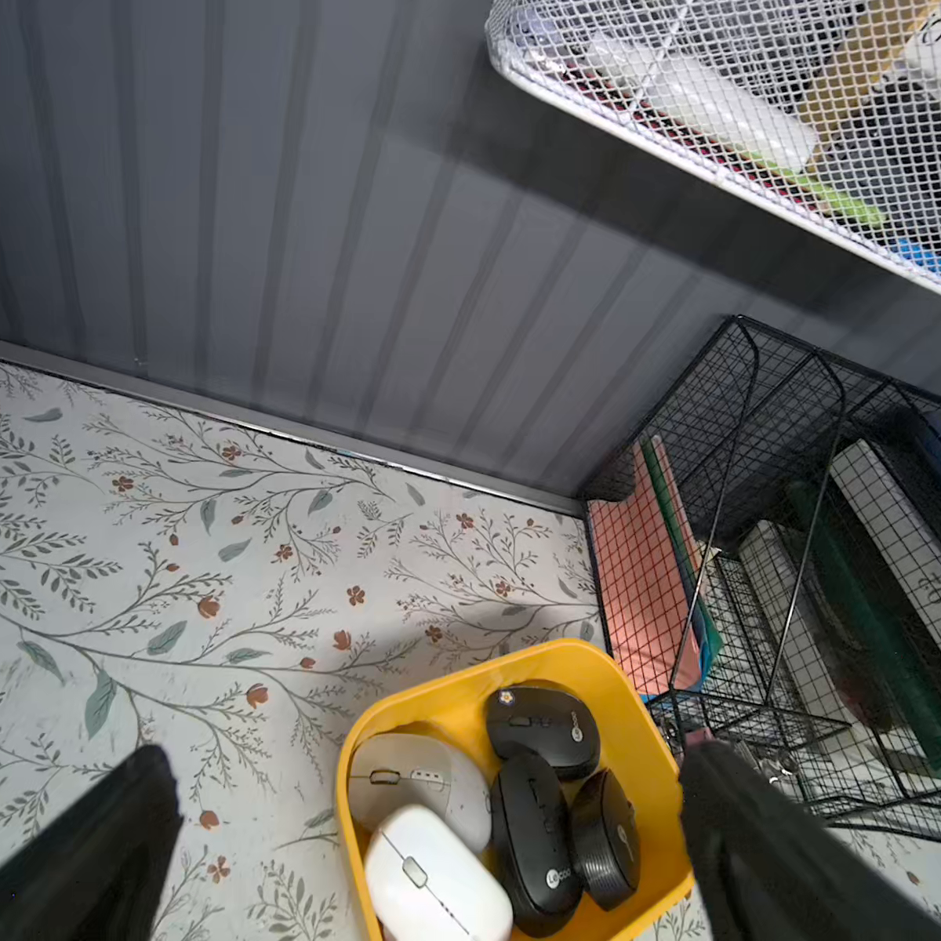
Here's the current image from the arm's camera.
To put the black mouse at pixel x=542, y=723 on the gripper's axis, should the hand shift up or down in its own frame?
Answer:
down
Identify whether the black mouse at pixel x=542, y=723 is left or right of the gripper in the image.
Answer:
right
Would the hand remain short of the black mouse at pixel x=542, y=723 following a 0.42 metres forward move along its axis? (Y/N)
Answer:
N.
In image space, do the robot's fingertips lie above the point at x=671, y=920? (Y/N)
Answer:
Y.
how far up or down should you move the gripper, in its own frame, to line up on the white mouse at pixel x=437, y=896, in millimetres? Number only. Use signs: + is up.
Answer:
-247
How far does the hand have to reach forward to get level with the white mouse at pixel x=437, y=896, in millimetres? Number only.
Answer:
101
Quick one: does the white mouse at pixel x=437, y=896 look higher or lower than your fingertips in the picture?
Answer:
Lower.
